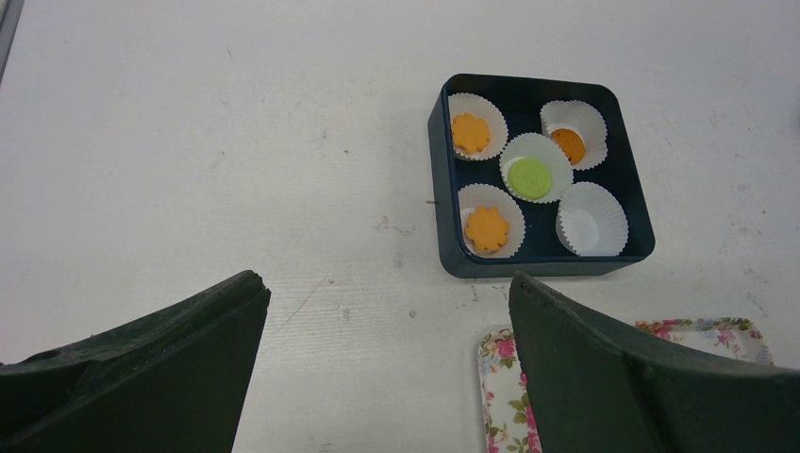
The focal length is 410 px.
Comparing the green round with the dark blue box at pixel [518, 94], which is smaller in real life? the green round
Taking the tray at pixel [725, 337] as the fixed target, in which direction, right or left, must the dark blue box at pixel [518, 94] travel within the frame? right
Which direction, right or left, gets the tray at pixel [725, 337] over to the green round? left
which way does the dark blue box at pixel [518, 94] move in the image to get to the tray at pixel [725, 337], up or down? down
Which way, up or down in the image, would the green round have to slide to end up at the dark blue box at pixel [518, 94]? up
